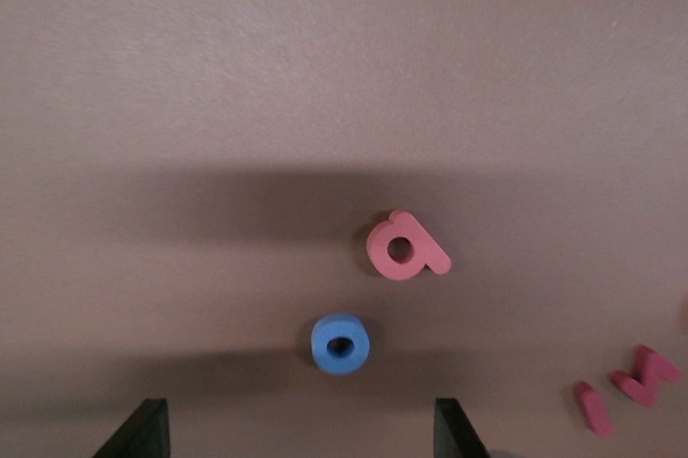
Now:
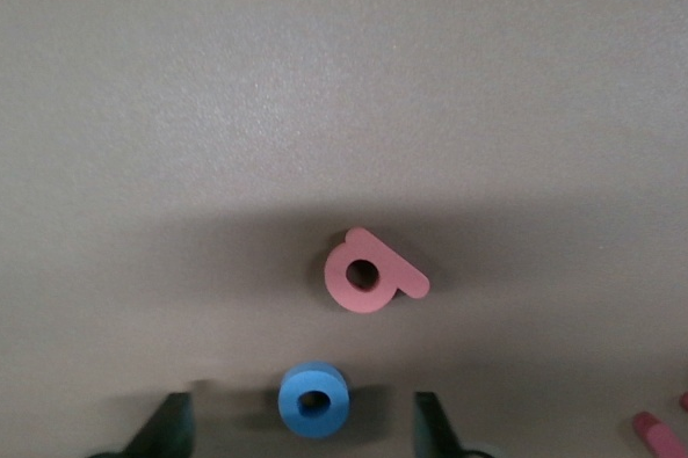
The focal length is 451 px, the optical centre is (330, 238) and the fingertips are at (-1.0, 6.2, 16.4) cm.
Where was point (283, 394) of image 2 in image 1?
[315, 338]
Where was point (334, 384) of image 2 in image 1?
[359, 333]
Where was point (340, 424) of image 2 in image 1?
[360, 365]
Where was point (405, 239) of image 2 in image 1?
[436, 222]
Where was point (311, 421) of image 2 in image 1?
[336, 360]
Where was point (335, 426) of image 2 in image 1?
[356, 365]
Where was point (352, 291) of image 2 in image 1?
[389, 261]
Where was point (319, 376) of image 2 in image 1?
[347, 325]
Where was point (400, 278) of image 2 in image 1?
[429, 256]
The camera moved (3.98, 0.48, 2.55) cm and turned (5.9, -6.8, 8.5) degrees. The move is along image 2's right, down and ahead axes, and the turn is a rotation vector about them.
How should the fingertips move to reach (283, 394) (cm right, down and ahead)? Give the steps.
In image 1: (315, 338)
Lens distortion: small
Without the rotation = (315, 338) rotated by (-5.9, 6.8, -8.5) degrees = (388, 386)
Parallax in x = 388 - 283 = 105 px
Pixels from centre = 388 - 330 = 58 px
Depth = (focal length * move right - pixels from centre * move ahead) / parallax = (451 * 3.98 - 58 * 2.55) / 105 = (1794.98 - 147.9) / 105 = 1647.08 / 105 = 15.7 cm
Right of the camera = (x - centre x) * depth / focal length = (283 - 330) * 15.7 / 451 = -1.6 cm
Down from the camera = (y - centre y) * depth / focal length = (394 - 238) * 15.7 / 451 = 5.4 cm
Offset = (right, down, depth) - fingertips = (-1.6, 5.4, 15.7) - (-1.0, 6.2, 16.4) = (-0.6, -0.8, -0.7) cm
Between the fingers? yes
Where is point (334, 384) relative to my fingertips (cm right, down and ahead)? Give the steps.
In image 1: (359, 333)
Lens distortion: small
Without the rotation = (359, 333) rotated by (-5.9, 6.8, -8.5) degrees = (433, 375)
Parallax in x = 433 - 334 = 99 px
Pixels from centre = 433 - 330 = 103 px
Depth = (focal length * move right - pixels from centre * move ahead) / parallax = (451 * 3.98 - 103 * 2.55) / 99 = (1794.98 - 262.65) / 99 = 1532.33 / 99 = 15.5 cm
Right of the camera = (x - centre x) * depth / focal length = (334 - 330) * 15.5 / 451 = 0.1 cm
Down from the camera = (y - centre y) * depth / focal length = (384 - 238) * 15.5 / 451 = 5.0 cm
Offset = (right, down, depth) - fingertips = (0.1, 5.0, 15.5) - (-1.0, 6.2, 16.4) = (1.1, -1.2, -0.9) cm
Between the fingers? maybe
